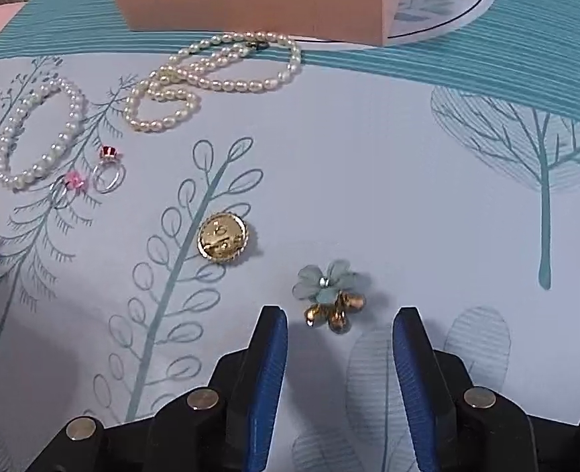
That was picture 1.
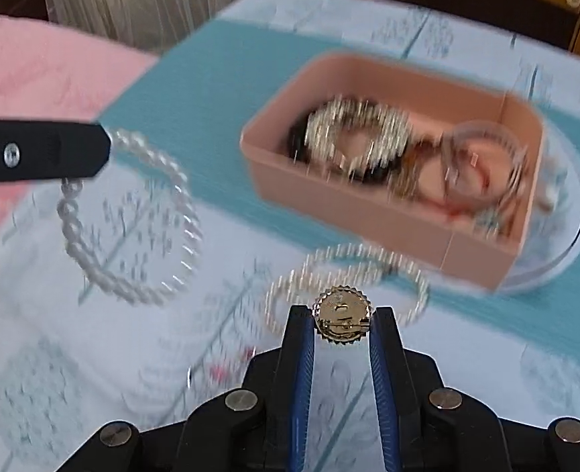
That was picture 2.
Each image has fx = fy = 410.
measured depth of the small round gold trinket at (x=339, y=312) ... 12.6 cm
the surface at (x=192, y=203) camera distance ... 28.1 cm
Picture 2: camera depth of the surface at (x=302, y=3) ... 44.4 cm
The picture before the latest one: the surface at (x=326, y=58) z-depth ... 18.8 cm
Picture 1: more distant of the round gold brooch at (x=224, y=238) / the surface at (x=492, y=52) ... the surface at (x=492, y=52)
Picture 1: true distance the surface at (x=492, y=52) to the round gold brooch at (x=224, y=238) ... 15.9 cm
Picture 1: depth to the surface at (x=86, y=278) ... 15.8 cm
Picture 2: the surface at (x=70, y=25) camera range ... 162.8 cm
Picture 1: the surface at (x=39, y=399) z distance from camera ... 13.9 cm
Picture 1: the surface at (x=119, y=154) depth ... 18.3 cm
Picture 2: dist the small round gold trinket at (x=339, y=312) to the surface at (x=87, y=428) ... 18.0 cm
